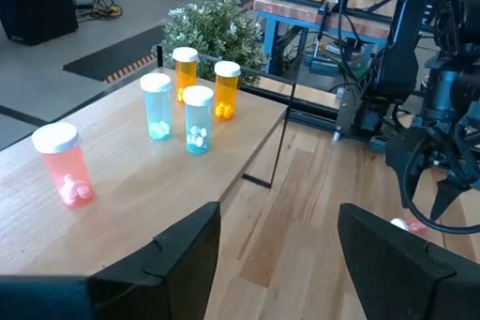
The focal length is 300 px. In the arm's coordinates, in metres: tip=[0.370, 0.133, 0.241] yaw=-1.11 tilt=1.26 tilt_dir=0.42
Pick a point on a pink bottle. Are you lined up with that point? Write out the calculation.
Pink bottle: at (54, 138)
Spot straight below the gripper: below the image
Error right in the image ≈ -0.140 m
Error up in the image ≈ 0.093 m
Image right, in the arm's axes = (cos(yaw), sin(yaw)) = (cos(-1.11), sin(-1.11)) = (0.445, -0.896)
Image up, in the arm's axes = (-sin(yaw), cos(yaw)) = (0.896, 0.445)
Move = error right · image right + error up · image up = -0.140 · (0.445, -0.896) + 0.093 · (0.896, 0.445) = (0.021, 0.167) m
Goal = tip + move = (0.370, 0.133) + (0.021, 0.167) = (0.391, 0.300) m
Distance to move = √(0.021² + 0.167²) = 0.168 m
Lined up (within 0.02 m)? 0.168 ≥ 0.02, so no
